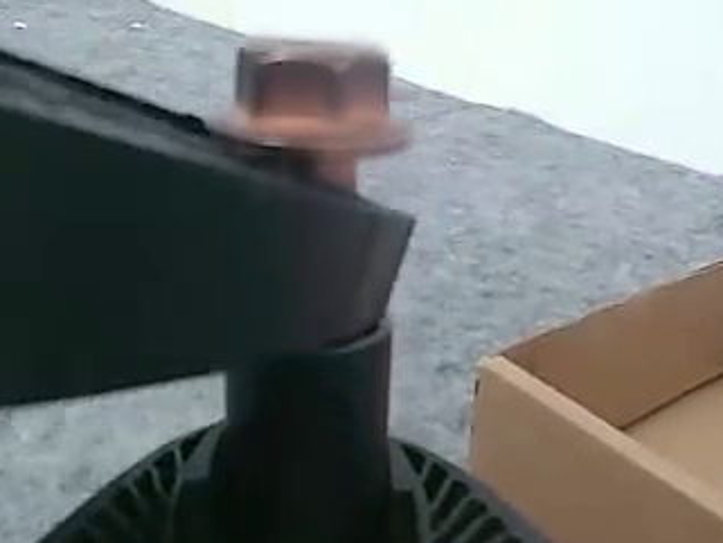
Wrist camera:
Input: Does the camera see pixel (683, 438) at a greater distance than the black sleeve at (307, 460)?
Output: Yes.
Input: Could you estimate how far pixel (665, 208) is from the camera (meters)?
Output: 0.449 meters.
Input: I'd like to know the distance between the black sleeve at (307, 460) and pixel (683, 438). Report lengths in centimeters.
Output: 20.3 centimeters.
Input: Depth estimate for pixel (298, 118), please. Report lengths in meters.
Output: 0.111 meters.
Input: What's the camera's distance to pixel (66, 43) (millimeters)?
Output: 652 millimeters.
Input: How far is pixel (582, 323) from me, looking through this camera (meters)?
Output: 0.267 meters.
